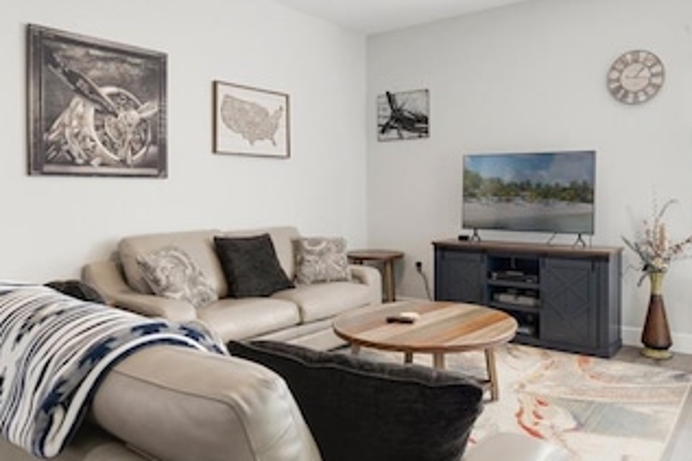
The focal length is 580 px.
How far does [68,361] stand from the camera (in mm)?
1106

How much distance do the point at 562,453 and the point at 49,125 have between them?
3.17 m

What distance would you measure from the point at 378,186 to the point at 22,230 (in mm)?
3086

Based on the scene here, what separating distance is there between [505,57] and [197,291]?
9.95 ft

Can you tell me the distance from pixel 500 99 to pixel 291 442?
425cm

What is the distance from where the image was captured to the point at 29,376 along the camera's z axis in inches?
46.1

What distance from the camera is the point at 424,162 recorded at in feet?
17.1

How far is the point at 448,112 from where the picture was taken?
16.5ft

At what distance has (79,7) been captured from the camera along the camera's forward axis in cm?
348

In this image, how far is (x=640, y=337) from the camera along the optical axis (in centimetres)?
401

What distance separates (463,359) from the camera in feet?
12.5

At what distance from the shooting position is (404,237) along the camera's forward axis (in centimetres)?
540

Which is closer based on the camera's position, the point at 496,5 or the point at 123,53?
the point at 123,53

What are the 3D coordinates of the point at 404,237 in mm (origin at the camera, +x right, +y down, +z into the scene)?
(571, 51, 5395)

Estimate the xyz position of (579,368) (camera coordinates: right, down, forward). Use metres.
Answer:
(1.49, 0.87, 3.61)

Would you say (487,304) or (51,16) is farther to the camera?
(487,304)

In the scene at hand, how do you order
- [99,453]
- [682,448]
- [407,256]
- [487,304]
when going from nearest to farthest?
[99,453] < [682,448] < [487,304] < [407,256]

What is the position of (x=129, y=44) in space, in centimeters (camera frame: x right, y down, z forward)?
(-133, -117, 371)

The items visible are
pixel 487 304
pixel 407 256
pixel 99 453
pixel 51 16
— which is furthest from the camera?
pixel 407 256

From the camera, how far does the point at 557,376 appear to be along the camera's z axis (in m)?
3.47

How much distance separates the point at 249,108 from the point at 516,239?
2329mm

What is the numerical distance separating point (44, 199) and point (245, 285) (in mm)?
1240

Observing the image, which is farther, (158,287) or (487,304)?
(487,304)
